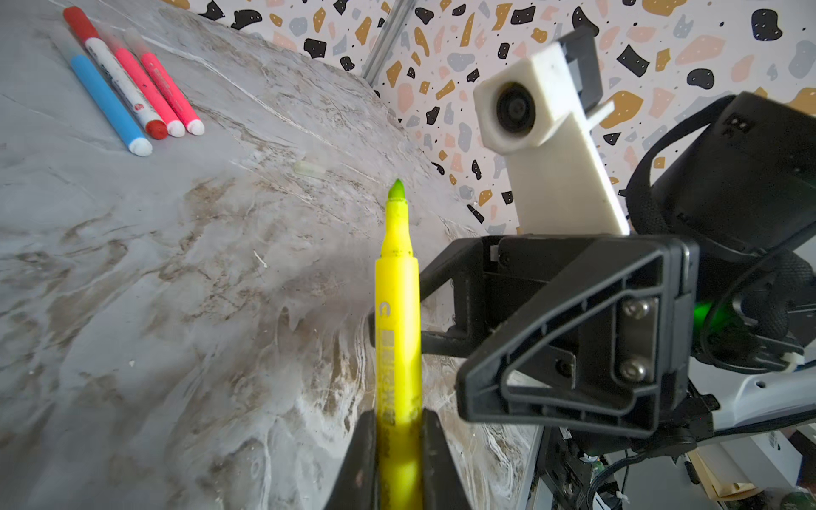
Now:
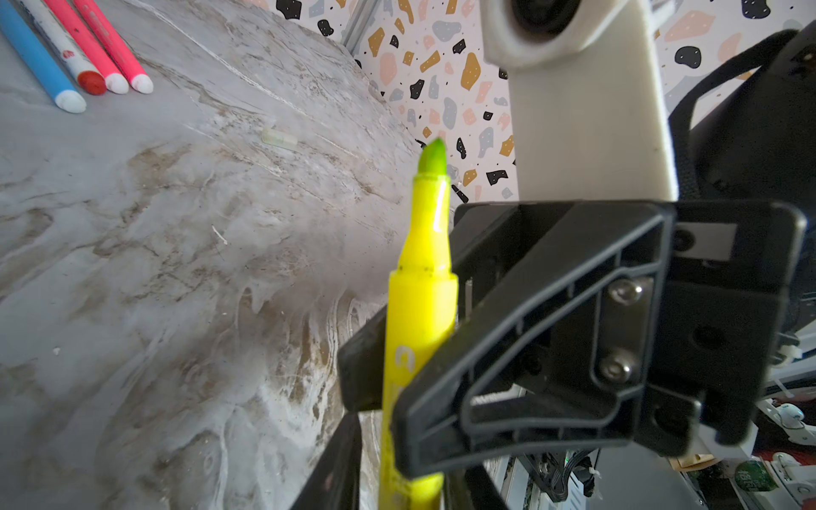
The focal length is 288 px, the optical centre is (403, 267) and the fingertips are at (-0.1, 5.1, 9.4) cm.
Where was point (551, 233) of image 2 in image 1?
[574, 261]
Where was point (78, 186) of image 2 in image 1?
[146, 219]
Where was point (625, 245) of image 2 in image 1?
[630, 273]
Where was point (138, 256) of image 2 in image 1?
[194, 279]
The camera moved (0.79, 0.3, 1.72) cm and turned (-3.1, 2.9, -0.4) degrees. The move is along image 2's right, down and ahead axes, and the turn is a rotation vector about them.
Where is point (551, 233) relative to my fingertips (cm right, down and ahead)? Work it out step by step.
Match in image 1: (574, 261)
Lens distortion: small, but non-square pixels can throw off triangulation
Depth ≈ 7.9 cm
Right of the camera = (x - centre x) · depth / focal length = (551 - 403) · 7.9 / 288 = 4.1 cm
Down from the camera = (y - centre y) · depth / focal length = (233 - 267) · 7.9 / 288 = -0.9 cm
From the fingertips = (right, down, depth) - fingertips = (4.1, -0.9, 7.9) - (-0.1, 5.1, 9.4) = (4.2, -6.0, -1.5) cm
Is that point where the fingertips would close? no
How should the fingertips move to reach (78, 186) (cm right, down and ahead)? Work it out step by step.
Match in image 1: (146, 219)
Lens distortion: small
Without the rotation = (146, 219) rotated by (3.1, -2.9, 0.4) degrees = (116, 198)
Shift in x = 116 - 78 = 38 px
Pixels from centre = 116 - 403 = -287 px
Depth = (focal length · move right - pixels from centre · move ahead) / shift = (288 · 0.79 - (-287) · 1.72) / 38 = (227.52 - (-493.64)) / 38 = 721.16 / 38 = 19.0 cm
Right of the camera ≈ -21.5 cm
Down from the camera ≈ -5.1 cm
From the fingertips = (right, down, depth) - fingertips = (-21.5, -5.1, 19.0) - (-0.1, 5.1, 9.4) = (-21.4, -10.2, 9.6) cm
Is that point where the fingertips would close? no
